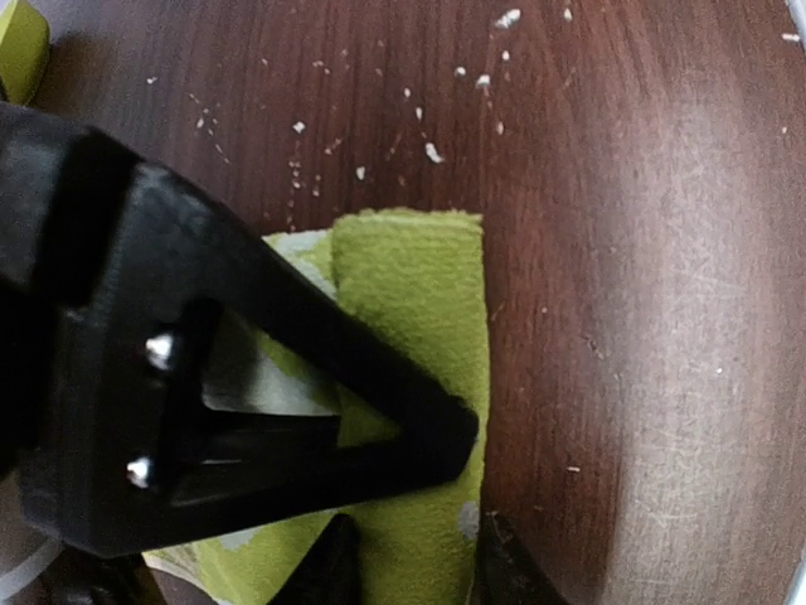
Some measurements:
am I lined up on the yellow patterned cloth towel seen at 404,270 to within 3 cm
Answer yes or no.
no
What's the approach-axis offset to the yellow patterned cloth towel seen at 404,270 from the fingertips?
23 mm
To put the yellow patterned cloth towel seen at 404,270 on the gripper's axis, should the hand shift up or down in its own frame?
up
